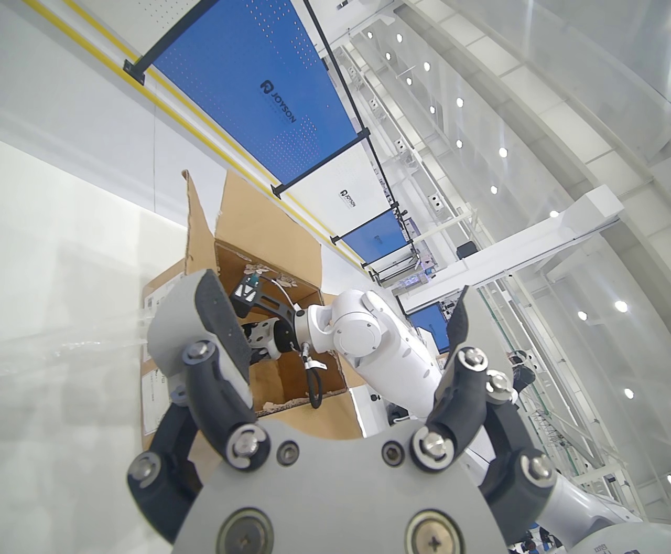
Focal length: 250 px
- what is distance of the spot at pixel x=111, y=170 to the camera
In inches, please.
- about 43.6 in
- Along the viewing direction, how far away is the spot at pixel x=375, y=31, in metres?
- about 5.884 m
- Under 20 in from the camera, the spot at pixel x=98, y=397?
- yes
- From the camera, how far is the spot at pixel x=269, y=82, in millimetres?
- about 1831 mm
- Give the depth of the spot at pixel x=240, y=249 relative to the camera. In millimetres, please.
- about 383 mm
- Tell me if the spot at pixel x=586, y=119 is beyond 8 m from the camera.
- no
